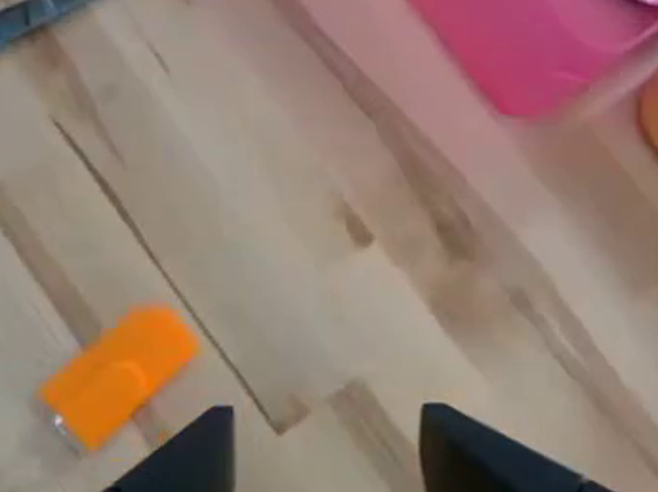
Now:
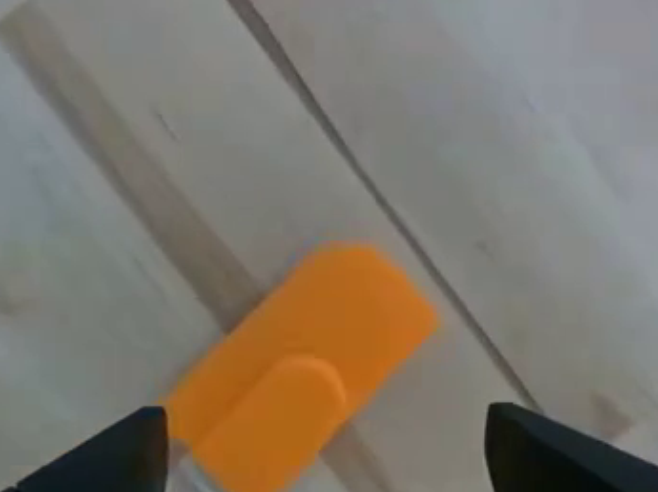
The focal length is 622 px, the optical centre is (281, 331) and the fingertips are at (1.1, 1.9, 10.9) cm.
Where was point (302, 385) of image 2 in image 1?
[122, 376]
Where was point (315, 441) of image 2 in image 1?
[128, 406]
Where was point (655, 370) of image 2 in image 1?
[320, 381]
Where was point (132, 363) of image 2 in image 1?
[29, 365]
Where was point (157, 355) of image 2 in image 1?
[43, 361]
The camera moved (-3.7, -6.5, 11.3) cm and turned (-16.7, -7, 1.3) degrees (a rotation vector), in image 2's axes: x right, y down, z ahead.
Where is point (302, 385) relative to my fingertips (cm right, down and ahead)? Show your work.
Same point in image 1: (122, 376)
Lens distortion: small
With the camera's turn undone = (122, 376) rotated by (16.7, 7, -1.3) degrees = (198, 196)
Disparity in y = 196 − 385 = -189 px
Pixels from centre = 196 − 331 = -135 px
Depth = (focal length × move down − pixels from centre × move ahead) / disparity = (622 × (-6.5) − (-135) × 11.3) / (-189) = (-4043 − (-1525.5)) / (-189) = -2517.5 / (-189) = 13.3 cm
Right of the camera = (x − centre x) × depth / focal length = (302 − 281) × 13.3 / 622 = 0.4 cm
Down from the camera = (y − centre y) × depth / focal length = (385 − 331) × 13.3 / 622 = 1.2 cm
Offset = (right, down, depth) − fingertips = (0.4, 1.2, 13.3) − (1.1, 1.9, 10.9) = (-0.7, -0.7, 2.4) cm
Between the fingers? no
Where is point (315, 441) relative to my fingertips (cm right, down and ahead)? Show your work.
Same point in image 1: (128, 406)
Lens distortion: small
With the camera's turn undone = (128, 406) rotated by (16.7, 7, -1.3) degrees = (206, 226)
Disparity in y = 226 − 441 = -215 px
Pixels from centre = 226 − 331 = -105 px
Depth = (focal length × move down − pixels from centre × move ahead) / disparity = (622 × (-6.5) − (-105) × 11.3) / (-215) = (-4043 − (-1186.5)) / (-215) = -2856.5 / (-215) = 13.3 cm
Right of the camera = (x − centre x) × depth / focal length = (315 − 281) × 13.3 / 622 = 0.7 cm
Down from the camera = (y − centre y) × depth / focal length = (441 − 331) × 13.3 / 622 = 2.4 cm
Offset = (right, down, depth) − fingertips = (0.7, 2.4, 13.3) − (1.1, 1.9, 10.9) = (-0.4, 0.5, 2.4) cm
Between the fingers? no
